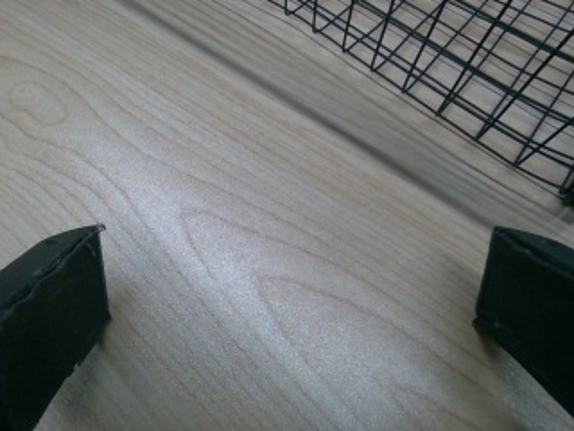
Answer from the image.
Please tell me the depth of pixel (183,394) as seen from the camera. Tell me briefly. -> Looks like 8.7 cm.
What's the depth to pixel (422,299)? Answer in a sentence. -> It's about 10.1 cm away.
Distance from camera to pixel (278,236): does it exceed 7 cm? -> Yes
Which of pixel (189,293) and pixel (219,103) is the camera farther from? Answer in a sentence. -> Pixel (219,103) lies farther out.
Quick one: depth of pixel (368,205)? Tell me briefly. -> Around 11.1 cm.
